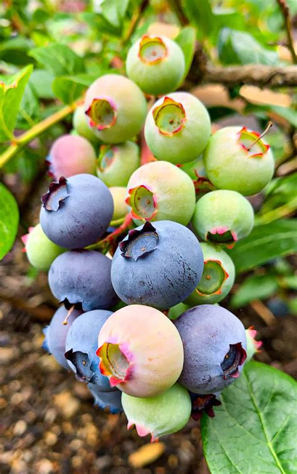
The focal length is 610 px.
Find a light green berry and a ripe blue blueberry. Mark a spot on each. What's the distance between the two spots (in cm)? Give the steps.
Light green berry: pixel (158, 412), depth ≈ 10.4 cm
Ripe blue blueberry: pixel (157, 264), depth ≈ 9.9 cm
Offset across the image ≈ 2.5 cm
Depth offset = 10.4 − 9.9 = 0.5 cm
Total distance = √(offset across the image² + depth offset²) = √(2.5² + 0.5²) = 2.5 cm
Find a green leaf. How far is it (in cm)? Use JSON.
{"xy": [243, 49], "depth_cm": 18.8}
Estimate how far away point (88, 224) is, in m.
0.11
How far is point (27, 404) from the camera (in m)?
0.20
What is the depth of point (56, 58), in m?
0.17
